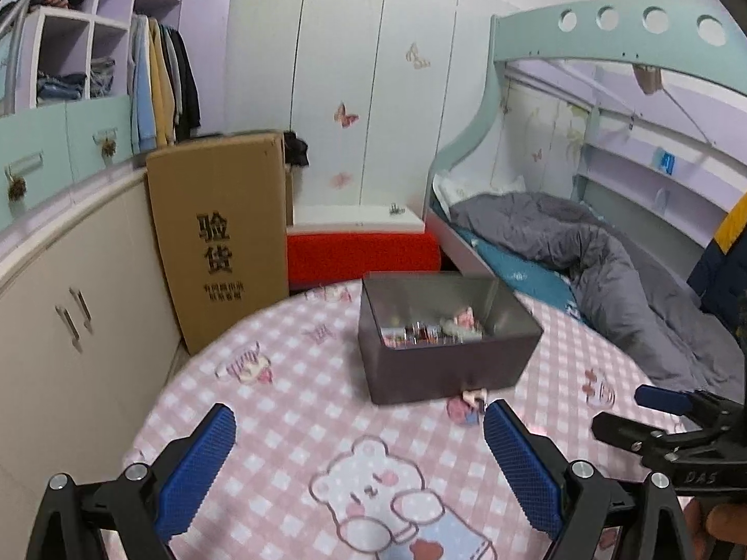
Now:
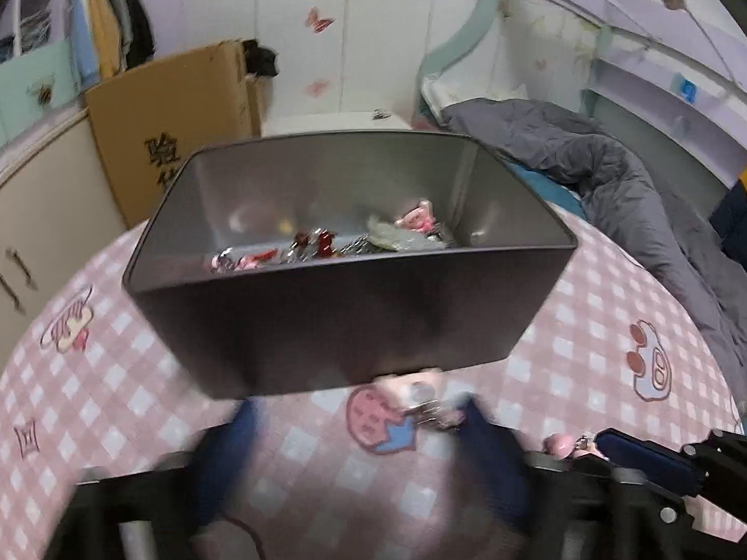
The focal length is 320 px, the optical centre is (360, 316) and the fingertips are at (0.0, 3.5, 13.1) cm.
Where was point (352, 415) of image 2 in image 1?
[449, 410]
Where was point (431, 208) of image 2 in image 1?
[472, 312]
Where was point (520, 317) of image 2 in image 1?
[518, 368]
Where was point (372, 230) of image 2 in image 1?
[443, 325]
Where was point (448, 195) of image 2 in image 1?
[481, 306]
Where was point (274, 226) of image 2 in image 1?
[393, 319]
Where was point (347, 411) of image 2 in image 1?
[447, 408]
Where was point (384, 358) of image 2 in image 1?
[462, 384]
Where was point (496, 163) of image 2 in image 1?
[508, 292]
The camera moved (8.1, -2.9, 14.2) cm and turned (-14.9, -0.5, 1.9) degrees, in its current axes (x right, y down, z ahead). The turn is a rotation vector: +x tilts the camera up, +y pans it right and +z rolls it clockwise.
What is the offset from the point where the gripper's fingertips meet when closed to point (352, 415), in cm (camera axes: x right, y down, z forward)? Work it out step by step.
Same point in image 1: (449, 410)
Lens distortion: too large to triangulate
Estimated depth ≈ 12.0 cm
Right of the camera ≈ -0.3 cm
Down from the camera ≈ 3.9 cm
Offset = (right, down, depth) - fingertips = (-0.3, 3.9, 12.0) - (0.0, 3.5, 13.1) = (-0.3, 0.4, -1.1) cm
Would the fingertips close on that exact spot? yes
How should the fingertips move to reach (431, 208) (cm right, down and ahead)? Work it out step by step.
Same point in image 1: (472, 312)
Lens distortion: too large to triangulate
Estimated depth ≈ 17.4 cm
Right of the camera ≈ 4.1 cm
Down from the camera ≈ -6.2 cm
Offset = (right, down, depth) - fingertips = (4.1, -6.2, 17.4) - (0.0, 3.5, 13.1) = (4.1, -9.7, 4.3) cm
Would the fingertips close on that exact spot? no
